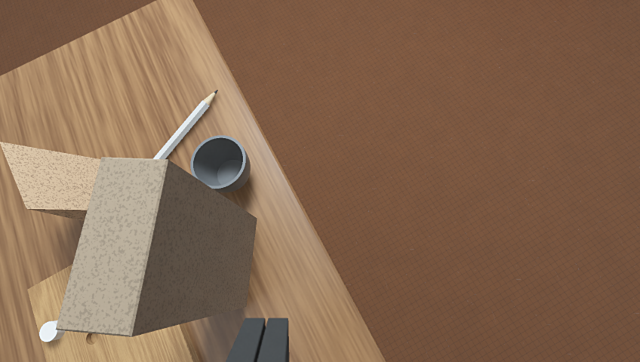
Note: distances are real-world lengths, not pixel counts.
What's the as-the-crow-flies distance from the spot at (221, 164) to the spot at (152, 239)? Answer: approx. 17.8 centimetres
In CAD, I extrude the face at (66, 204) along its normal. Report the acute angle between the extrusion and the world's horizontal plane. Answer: approx. 17 deg
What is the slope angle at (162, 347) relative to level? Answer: approx. 0 deg
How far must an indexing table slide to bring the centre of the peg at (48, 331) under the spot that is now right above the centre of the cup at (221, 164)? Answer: approx. 19.3 centimetres
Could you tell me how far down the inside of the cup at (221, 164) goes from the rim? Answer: approx. 3.4 centimetres
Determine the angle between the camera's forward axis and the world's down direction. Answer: approx. 17 deg
